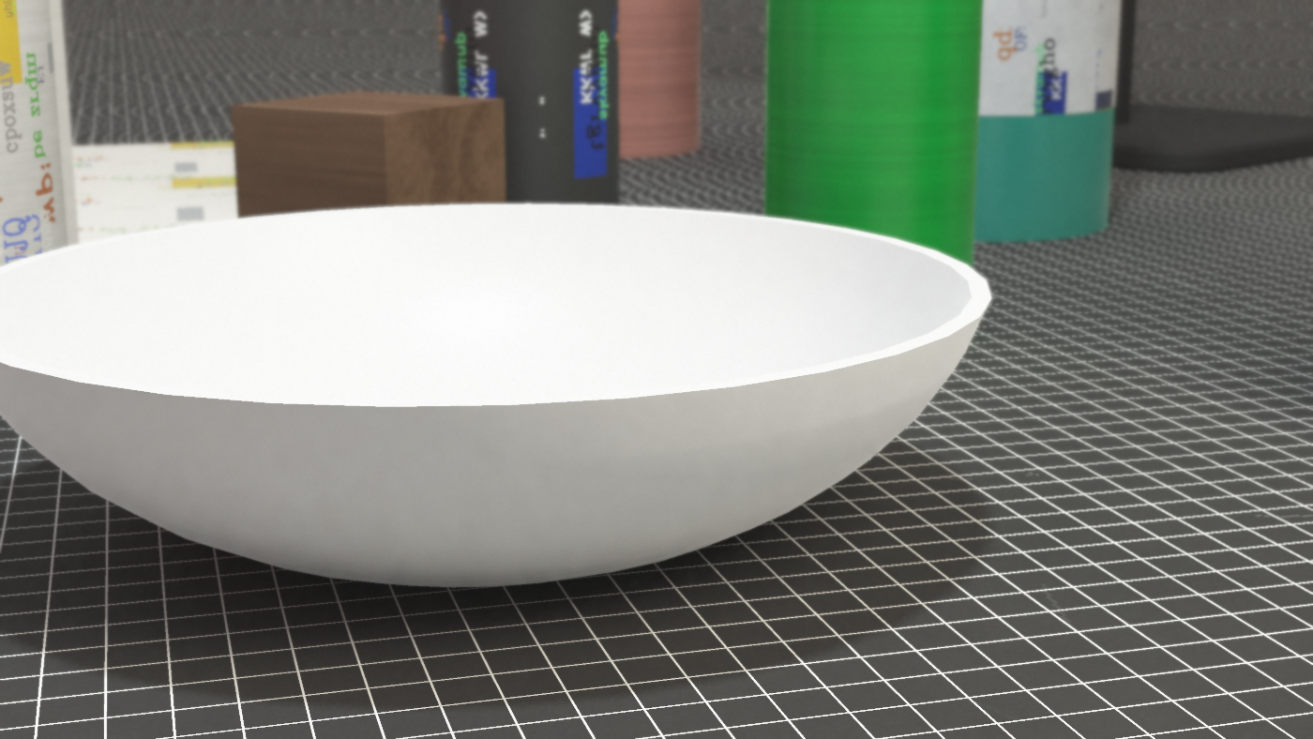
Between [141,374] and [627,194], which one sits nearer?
[141,374]

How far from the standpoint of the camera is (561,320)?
1.224 feet

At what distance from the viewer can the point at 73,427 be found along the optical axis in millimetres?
242

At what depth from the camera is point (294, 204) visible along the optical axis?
0.480m

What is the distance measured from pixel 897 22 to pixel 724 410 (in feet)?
0.688

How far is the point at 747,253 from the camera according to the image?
1.197 ft

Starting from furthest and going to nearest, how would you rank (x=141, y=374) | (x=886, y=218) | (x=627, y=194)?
(x=627, y=194)
(x=886, y=218)
(x=141, y=374)

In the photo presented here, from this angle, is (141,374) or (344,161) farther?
(344,161)

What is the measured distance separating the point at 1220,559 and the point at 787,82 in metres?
0.184

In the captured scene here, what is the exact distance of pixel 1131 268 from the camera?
53.6cm

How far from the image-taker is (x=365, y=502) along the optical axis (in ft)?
0.766

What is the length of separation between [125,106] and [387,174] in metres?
0.620

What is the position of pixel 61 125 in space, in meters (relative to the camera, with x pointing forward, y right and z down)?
(0.506, -0.165, -0.068)

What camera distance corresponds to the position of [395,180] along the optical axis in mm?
465

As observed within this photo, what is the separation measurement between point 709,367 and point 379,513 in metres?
0.130

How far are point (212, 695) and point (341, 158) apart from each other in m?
0.251

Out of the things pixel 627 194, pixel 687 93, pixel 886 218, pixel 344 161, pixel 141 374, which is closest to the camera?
pixel 141 374

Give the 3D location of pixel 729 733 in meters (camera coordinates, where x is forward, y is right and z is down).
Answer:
(0.227, 0.009, 0.045)

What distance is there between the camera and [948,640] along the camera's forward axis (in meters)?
0.256

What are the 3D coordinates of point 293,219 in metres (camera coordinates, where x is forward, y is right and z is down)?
(0.369, -0.073, -0.030)

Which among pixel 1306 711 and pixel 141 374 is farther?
pixel 141 374

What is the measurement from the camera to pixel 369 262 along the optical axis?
14.74 inches

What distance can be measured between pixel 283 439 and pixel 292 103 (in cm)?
27.9
